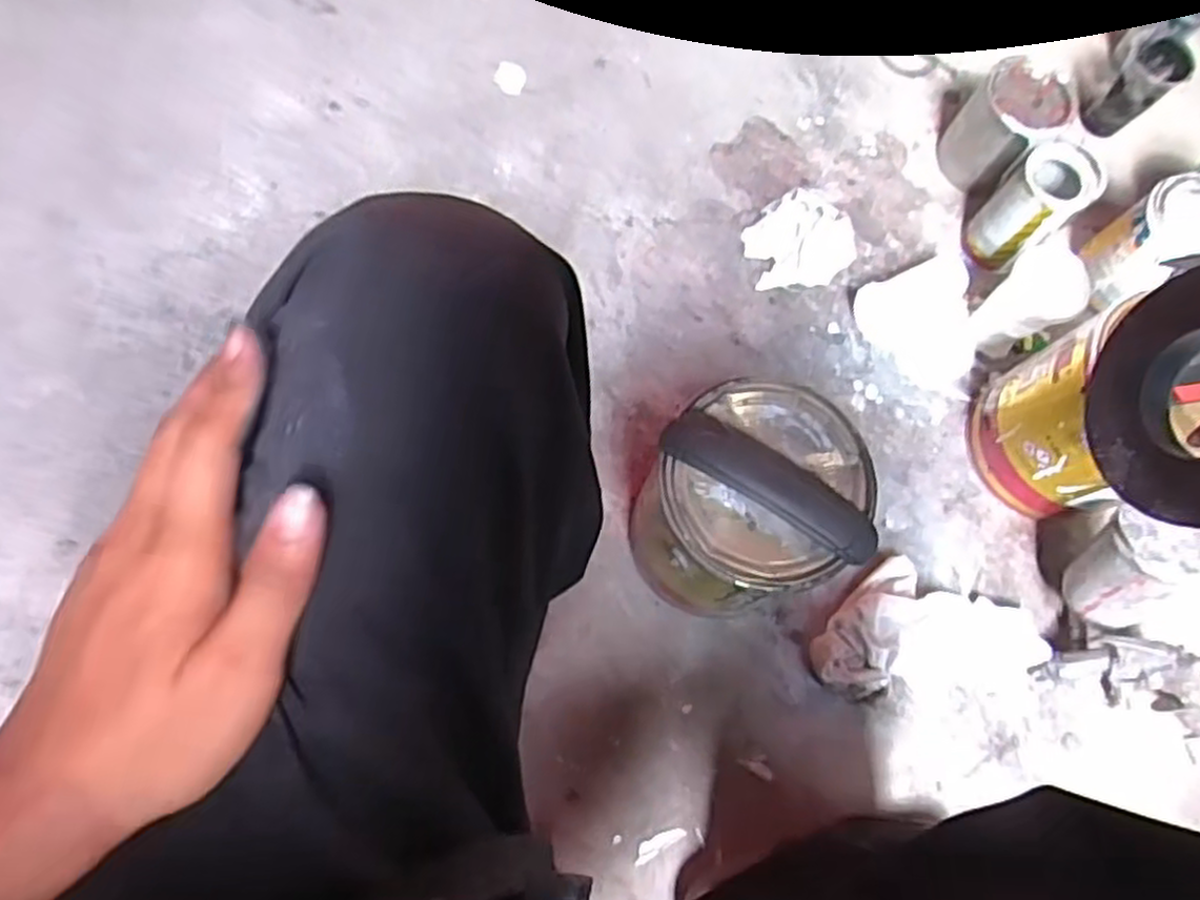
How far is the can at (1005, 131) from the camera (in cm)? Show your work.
Edges: (938, 164), (1067, 77)
Actual size ≈ 17.4 cm
Apparent size = √((1067 − 938)² + (164 − 77)²) = 156 px
Focal length ≈ 820 px
Depth = focal length × actual size ÷ apparent size = 820 × 17.4 ÷ 156 = 91.5 cm
